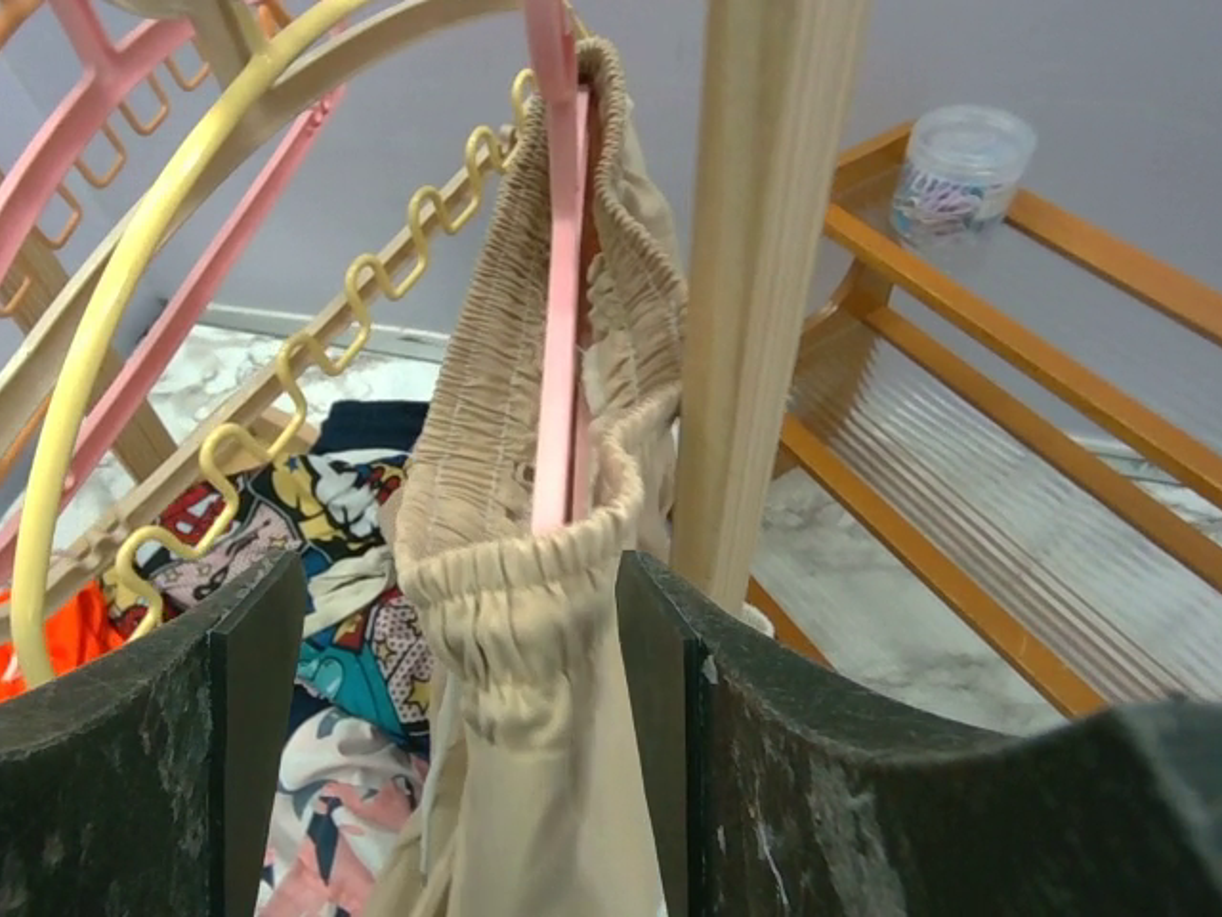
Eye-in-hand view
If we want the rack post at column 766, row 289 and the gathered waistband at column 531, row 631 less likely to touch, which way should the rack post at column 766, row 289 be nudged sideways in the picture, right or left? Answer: right
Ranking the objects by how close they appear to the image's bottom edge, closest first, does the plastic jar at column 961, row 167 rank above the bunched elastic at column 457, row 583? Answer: no
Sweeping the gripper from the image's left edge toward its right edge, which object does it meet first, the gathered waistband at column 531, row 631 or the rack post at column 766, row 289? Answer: the gathered waistband
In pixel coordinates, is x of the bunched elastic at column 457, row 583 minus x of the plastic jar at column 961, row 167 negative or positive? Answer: negative
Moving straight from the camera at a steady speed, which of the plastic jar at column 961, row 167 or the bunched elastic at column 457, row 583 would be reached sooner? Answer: the bunched elastic
